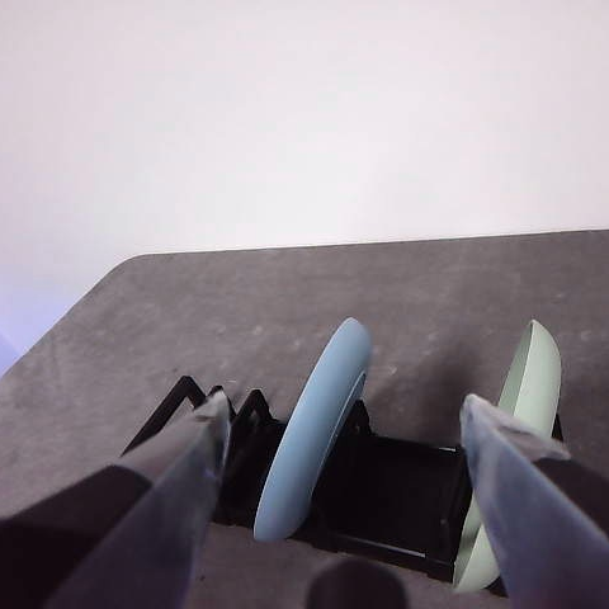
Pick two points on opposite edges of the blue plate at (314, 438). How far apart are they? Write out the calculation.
Physical size ~ 18.0 cm
Opposite edges: (265, 540), (361, 325)
Size in pixels = sqrt((361 - 265)**2 + (540 - 325)**2) = 235 px
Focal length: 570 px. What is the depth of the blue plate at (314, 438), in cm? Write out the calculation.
Distance from the camera = focal length * physical size / size in pixels = 570 * 18.0 / 235 = 43.7 cm
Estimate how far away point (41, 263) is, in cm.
120.9
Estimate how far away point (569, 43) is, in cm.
61.9
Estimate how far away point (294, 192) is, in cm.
87.8
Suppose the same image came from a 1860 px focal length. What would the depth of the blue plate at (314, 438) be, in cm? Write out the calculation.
Distance from the camera = focal length * physical size / size in pixels = 1860 * 18.0 / 235 = 142.5 cm
